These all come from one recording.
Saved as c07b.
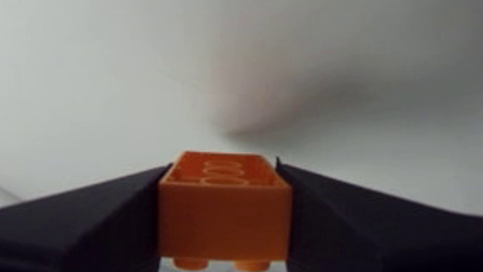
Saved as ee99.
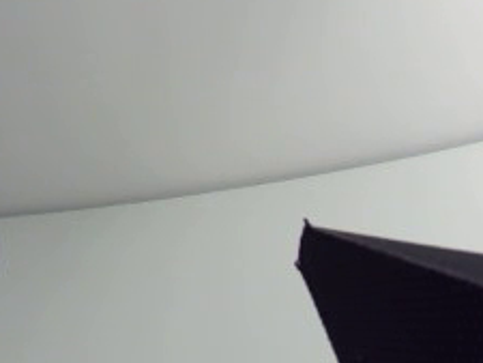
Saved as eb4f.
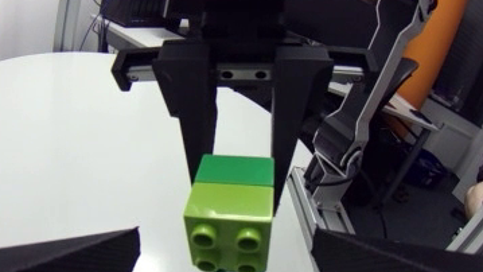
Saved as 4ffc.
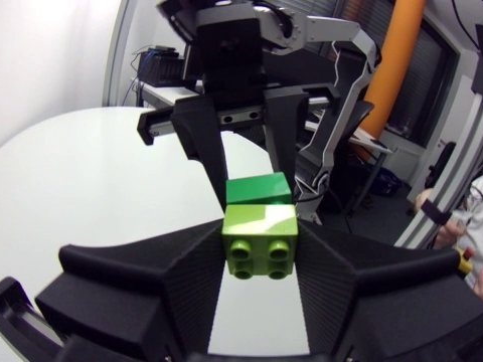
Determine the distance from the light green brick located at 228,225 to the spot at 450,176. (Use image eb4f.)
Around 387.8cm.
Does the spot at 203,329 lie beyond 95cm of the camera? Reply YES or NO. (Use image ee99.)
NO.
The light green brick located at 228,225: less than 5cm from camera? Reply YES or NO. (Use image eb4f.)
NO.
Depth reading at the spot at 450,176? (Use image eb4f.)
Around 302.6cm.
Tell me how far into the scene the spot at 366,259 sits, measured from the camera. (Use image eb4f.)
Around 7.4cm.
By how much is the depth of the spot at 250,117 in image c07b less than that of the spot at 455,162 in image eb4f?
292.2cm.
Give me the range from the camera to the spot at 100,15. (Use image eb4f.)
Around 129.8cm.
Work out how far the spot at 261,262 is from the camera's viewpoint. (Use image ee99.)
Around 54.7cm.
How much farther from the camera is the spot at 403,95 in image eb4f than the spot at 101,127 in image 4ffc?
130.3cm.
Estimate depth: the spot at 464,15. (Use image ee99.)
Around 80.5cm.
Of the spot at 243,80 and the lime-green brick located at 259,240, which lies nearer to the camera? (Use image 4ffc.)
The lime-green brick located at 259,240.
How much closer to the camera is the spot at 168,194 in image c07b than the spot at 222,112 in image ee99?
69.4cm.
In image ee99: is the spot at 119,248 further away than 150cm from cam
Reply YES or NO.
NO.
